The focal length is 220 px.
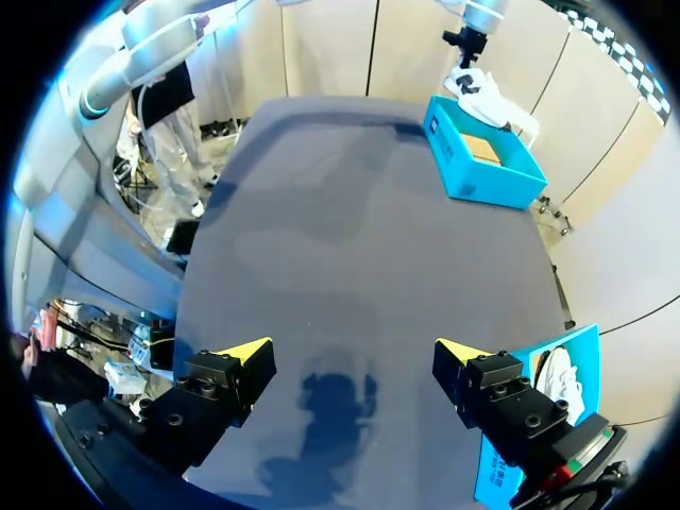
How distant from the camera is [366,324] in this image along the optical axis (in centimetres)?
39.7

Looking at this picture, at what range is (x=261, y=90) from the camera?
1.532 metres

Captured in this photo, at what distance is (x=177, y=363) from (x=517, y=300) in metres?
0.784

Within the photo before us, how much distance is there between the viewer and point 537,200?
175.8 centimetres

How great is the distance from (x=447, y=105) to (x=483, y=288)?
629mm

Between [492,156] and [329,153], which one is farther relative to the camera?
[492,156]

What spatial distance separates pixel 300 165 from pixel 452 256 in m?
0.453

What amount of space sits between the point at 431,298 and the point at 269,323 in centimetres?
31.8

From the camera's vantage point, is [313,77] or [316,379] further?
[313,77]

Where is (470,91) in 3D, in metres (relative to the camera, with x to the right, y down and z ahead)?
(0.286, -0.422, 0.381)

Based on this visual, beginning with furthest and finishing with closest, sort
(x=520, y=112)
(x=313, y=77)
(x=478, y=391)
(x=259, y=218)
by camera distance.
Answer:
(x=313, y=77)
(x=520, y=112)
(x=259, y=218)
(x=478, y=391)

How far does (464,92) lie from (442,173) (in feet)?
0.820

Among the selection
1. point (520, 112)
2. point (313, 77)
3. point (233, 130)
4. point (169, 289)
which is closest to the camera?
point (169, 289)

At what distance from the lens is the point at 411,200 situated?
20.74 inches

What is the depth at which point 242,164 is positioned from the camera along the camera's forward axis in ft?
1.822

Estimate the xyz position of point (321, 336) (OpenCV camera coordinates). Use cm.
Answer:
(-6.0, 13.4, 38.3)

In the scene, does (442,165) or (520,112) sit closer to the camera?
(442,165)

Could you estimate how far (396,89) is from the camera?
55.94 inches

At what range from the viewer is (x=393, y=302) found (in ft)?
1.371

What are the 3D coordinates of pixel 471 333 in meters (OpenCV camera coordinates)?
(0.238, 0.147, 0.398)

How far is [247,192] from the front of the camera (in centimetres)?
50.9

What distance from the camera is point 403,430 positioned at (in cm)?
31.4

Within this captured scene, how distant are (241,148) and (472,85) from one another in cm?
69.8
